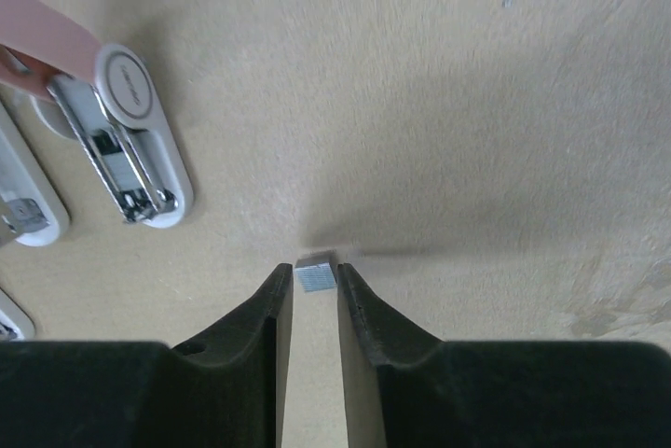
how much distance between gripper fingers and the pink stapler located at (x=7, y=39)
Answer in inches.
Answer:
4.3
